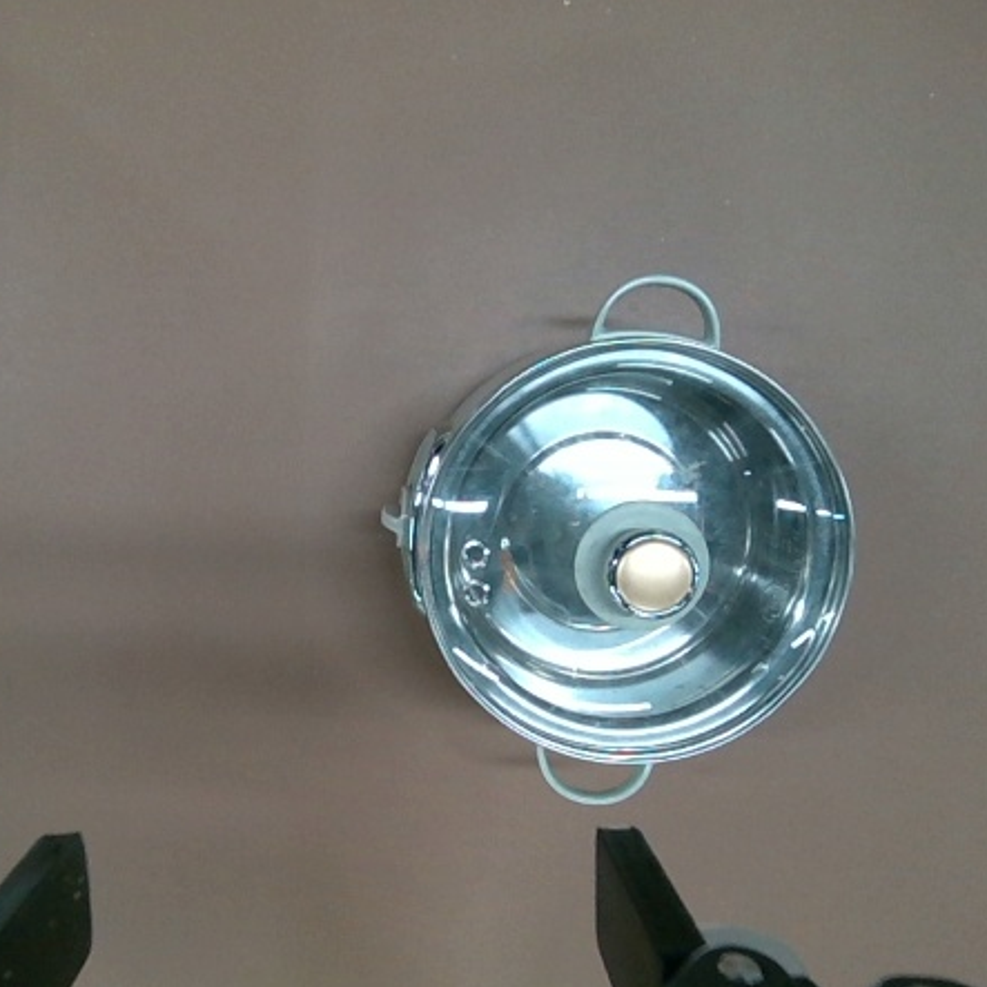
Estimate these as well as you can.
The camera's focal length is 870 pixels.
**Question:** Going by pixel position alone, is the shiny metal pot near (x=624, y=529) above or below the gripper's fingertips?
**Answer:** above

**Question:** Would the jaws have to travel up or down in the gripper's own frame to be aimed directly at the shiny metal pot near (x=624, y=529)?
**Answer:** up

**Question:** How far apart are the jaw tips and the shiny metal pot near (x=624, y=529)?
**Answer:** 0.309 meters

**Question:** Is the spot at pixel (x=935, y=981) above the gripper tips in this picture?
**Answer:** no

